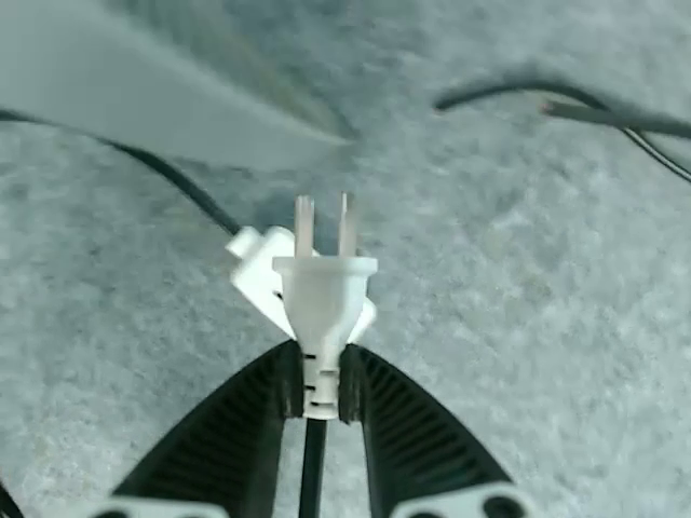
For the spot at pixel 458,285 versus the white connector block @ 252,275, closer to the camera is the white connector block @ 252,275.
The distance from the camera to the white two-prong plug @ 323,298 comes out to 0.124 m.
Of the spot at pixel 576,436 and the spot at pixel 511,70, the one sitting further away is the spot at pixel 576,436.
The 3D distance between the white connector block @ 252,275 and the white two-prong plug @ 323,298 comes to 0.058 m.
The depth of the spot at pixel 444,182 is 0.194 m.
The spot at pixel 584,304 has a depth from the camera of 0.210 m.
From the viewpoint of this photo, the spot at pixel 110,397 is 0.195 m away.
